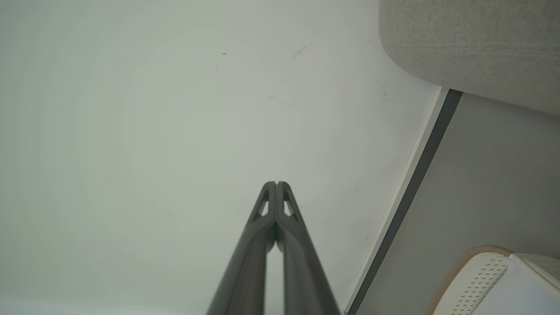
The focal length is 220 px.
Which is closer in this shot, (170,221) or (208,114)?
(208,114)

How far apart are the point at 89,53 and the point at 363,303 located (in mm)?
1269

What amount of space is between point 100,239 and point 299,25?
2.851ft

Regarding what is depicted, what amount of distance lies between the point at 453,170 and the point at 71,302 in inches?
58.38

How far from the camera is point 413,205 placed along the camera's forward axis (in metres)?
0.687

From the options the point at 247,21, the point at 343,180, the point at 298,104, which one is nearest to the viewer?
the point at 247,21

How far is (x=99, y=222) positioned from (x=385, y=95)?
914 mm

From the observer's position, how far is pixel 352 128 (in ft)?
1.820

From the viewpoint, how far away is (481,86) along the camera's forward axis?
216 mm

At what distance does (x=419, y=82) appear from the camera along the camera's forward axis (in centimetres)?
50.4

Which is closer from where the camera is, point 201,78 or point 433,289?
point 201,78

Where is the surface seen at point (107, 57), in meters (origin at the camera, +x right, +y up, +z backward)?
(-0.378, 0.261, -0.453)

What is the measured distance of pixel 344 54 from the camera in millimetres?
473

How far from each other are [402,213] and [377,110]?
36.3cm

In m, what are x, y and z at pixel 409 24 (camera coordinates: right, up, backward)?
(0.161, 0.184, -0.248)

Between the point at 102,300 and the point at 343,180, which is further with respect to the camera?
the point at 102,300

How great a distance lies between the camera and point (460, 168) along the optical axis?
528 millimetres

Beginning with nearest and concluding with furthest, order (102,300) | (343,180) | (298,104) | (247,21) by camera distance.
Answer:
(247,21)
(298,104)
(343,180)
(102,300)

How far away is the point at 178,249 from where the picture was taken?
73.5cm

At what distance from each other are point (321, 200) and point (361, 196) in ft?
0.403

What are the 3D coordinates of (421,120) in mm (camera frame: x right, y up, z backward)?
(379, 144, -550)

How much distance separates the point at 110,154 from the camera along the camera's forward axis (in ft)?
1.829

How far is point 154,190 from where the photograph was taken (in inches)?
24.41
